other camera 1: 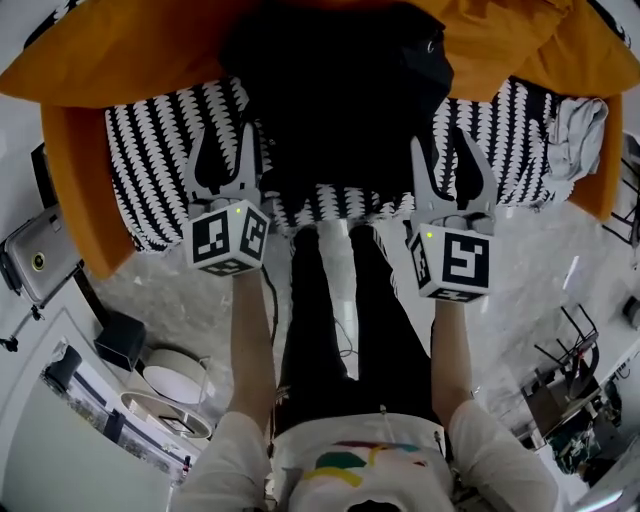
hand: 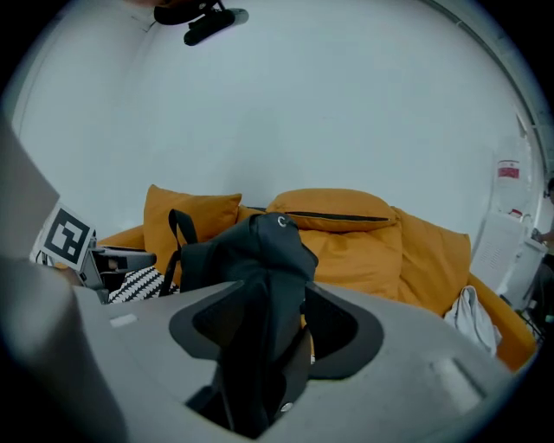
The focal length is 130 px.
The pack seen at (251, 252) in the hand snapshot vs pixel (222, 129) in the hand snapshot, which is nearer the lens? the pack seen at (251, 252) in the hand snapshot
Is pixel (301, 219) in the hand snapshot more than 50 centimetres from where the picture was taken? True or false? false
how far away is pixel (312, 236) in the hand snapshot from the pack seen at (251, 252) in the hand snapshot approximately 19.1 centimetres
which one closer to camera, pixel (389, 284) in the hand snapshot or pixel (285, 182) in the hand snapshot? pixel (389, 284) in the hand snapshot
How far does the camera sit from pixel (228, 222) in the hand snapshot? approximately 36.9 centimetres
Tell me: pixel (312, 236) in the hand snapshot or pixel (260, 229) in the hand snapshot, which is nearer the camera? pixel (260, 229) in the hand snapshot
